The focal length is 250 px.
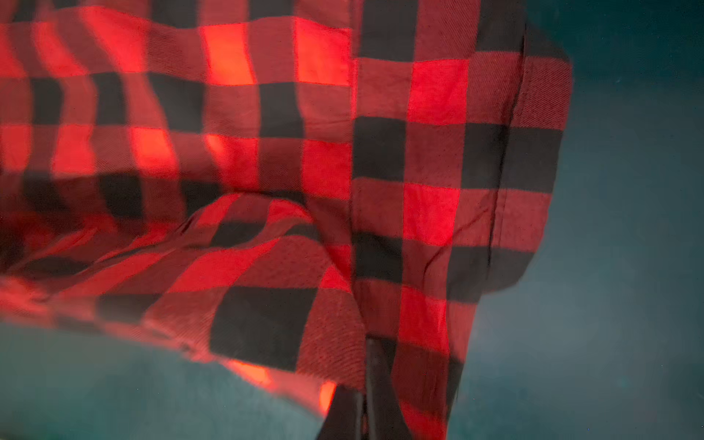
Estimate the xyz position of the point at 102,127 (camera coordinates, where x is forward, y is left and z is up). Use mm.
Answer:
(208, 215, 69)

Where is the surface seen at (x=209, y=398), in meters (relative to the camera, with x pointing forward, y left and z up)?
(0.265, 0.158, -0.186)

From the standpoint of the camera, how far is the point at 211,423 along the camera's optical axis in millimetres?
271

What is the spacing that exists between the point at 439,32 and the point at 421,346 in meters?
0.20

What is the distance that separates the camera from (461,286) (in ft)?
0.59

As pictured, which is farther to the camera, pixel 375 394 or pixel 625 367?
pixel 625 367

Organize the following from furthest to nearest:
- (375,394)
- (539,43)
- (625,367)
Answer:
(625,367)
(539,43)
(375,394)

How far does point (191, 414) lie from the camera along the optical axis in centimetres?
27.4

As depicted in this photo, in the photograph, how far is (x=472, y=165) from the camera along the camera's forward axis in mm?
170

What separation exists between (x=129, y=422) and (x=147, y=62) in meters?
0.37

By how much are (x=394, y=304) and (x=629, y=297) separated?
17.2 centimetres

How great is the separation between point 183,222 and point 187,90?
0.10 metres

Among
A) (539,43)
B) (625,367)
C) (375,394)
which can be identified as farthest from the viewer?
(625,367)

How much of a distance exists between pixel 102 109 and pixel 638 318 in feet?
1.48

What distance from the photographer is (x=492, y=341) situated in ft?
0.67

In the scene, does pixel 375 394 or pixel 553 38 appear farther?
pixel 553 38

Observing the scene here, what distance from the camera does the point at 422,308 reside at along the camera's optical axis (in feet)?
0.61

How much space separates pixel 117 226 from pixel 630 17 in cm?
41.7

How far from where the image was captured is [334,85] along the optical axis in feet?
0.59

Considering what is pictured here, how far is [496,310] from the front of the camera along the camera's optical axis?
7.82 inches

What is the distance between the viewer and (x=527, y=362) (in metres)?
0.20

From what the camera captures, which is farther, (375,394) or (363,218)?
(363,218)

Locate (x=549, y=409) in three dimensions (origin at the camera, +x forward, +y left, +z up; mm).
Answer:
(205, -161, -153)
